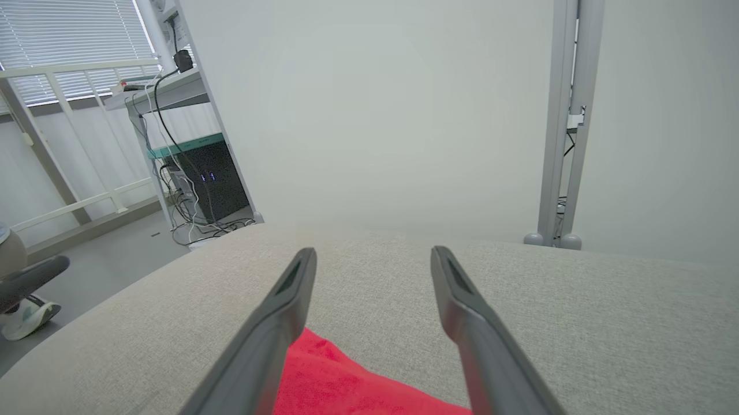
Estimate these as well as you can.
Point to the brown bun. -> This photo doesn't show any brown bun.
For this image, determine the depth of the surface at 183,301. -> 39.4 cm
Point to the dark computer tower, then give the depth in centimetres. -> 222,184, 149.1 cm
